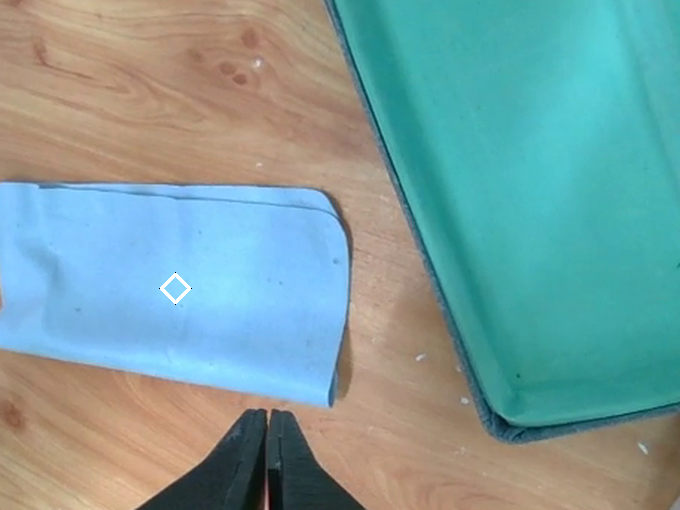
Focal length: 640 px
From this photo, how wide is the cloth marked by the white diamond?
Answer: 0.067 meters
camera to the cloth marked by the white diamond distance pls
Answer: 0.218 meters
